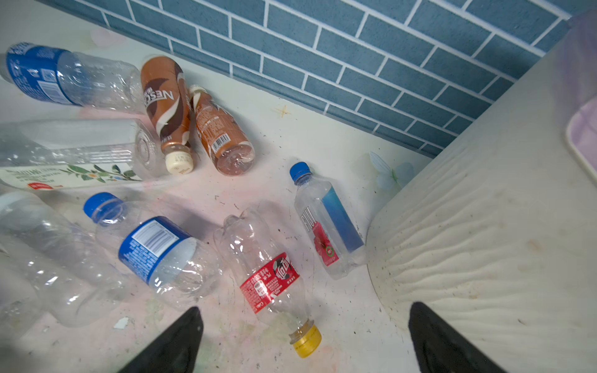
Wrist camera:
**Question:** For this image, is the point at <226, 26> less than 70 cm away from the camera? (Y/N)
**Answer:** Y

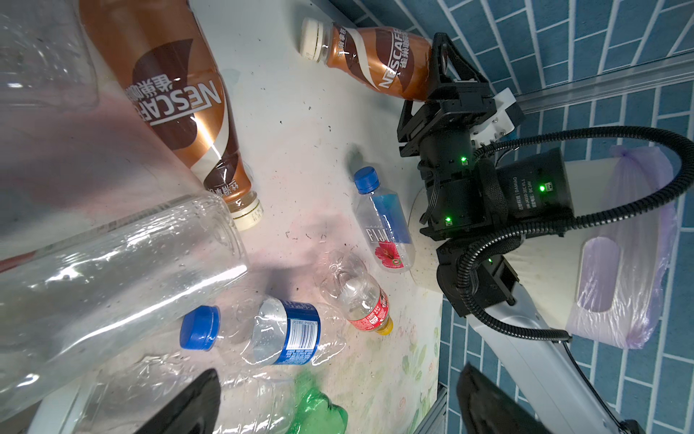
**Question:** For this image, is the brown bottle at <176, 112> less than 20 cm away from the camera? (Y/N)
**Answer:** Y

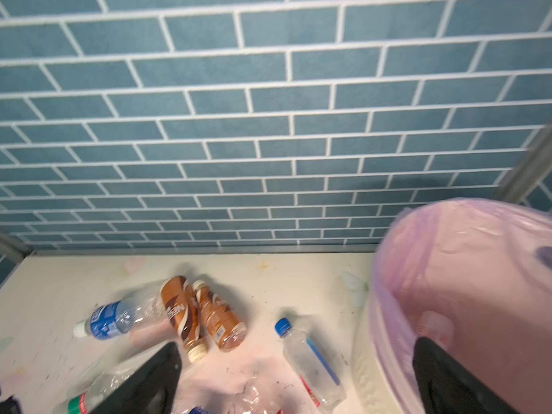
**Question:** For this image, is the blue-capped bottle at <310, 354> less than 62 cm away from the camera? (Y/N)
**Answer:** Y

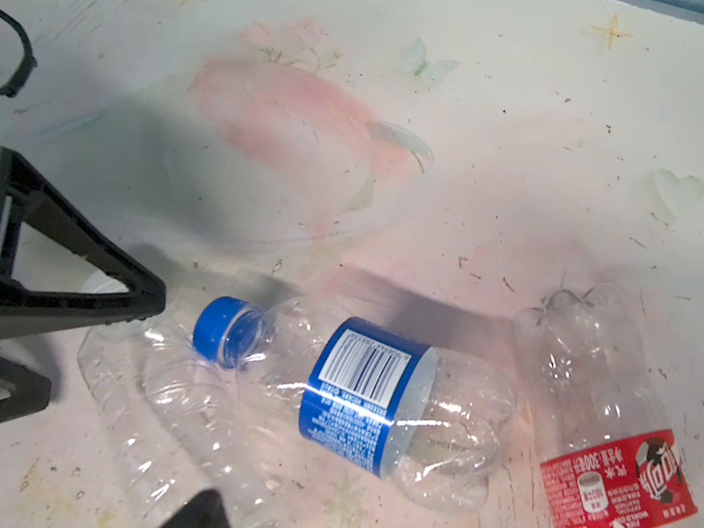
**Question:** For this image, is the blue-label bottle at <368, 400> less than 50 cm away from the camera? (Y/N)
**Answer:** Y

